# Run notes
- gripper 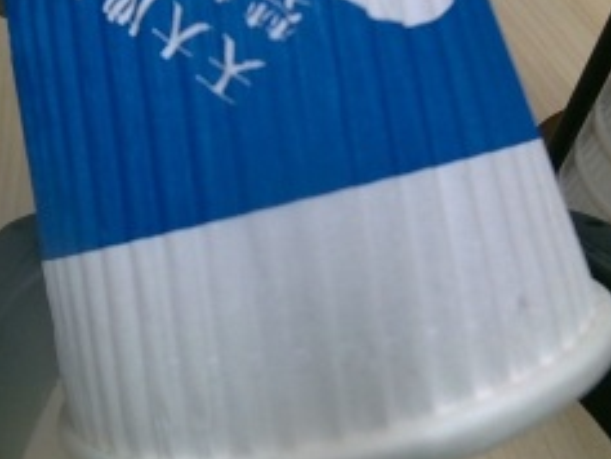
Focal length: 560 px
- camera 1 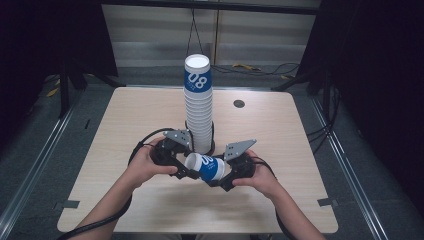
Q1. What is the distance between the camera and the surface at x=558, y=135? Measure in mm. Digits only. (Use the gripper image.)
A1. 178

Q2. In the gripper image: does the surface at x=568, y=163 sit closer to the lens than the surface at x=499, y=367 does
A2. No.

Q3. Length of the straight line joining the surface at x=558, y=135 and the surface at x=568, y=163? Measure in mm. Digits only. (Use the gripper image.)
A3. 10

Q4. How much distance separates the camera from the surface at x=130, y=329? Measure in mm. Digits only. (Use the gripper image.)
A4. 57

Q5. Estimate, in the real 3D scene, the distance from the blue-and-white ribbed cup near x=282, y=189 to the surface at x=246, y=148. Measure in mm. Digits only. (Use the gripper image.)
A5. 5

